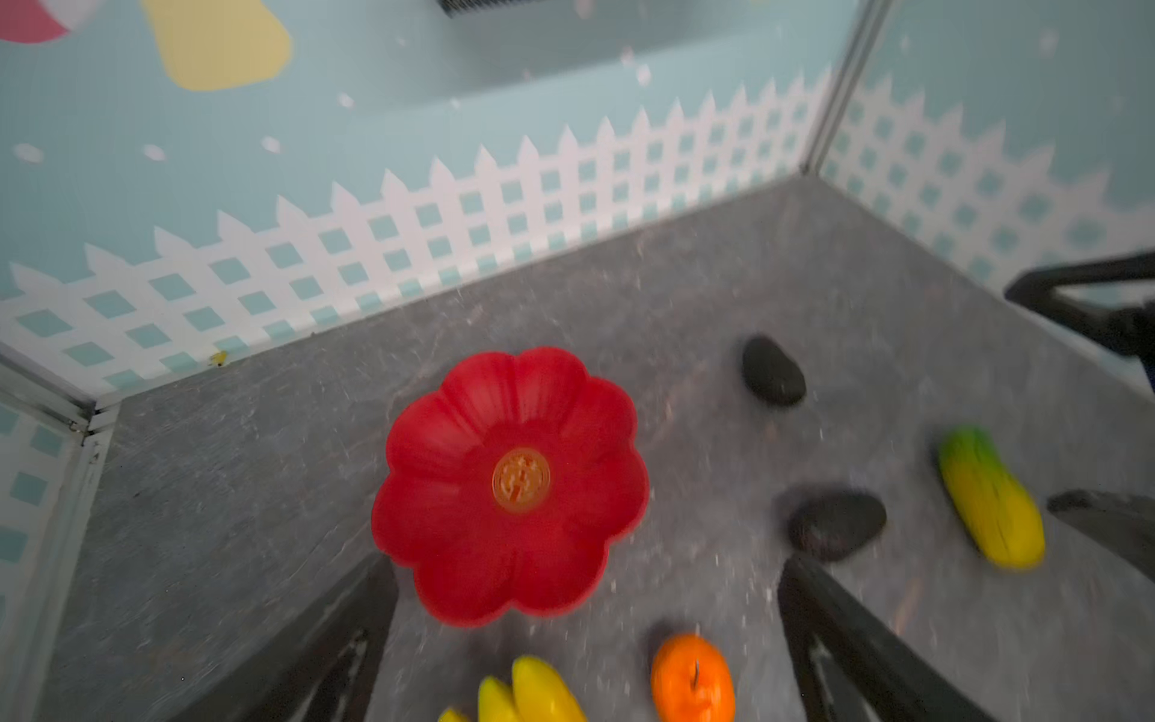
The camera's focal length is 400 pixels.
Which is less likely to get stuck when fed through a small hole, the yellow-green oblong fruit @ (996, 507) or the red flower-rimmed fruit bowl @ (515, 487)? the yellow-green oblong fruit
If a line-scan sensor read this frame column by column starting from the left edge, which would it capture first, the yellow-green oblong fruit @ (996, 507) or the small orange @ (692, 683)? the small orange
At the same distance, could all of the yellow-green oblong fruit @ (996, 507) be captured in a frame sized to just contain the red flower-rimmed fruit bowl @ (515, 487)? yes
Rotate this picture by 180°. Which side is the small orange @ (692, 683) on relative to the yellow-green oblong fruit @ (996, 507), left or right? right
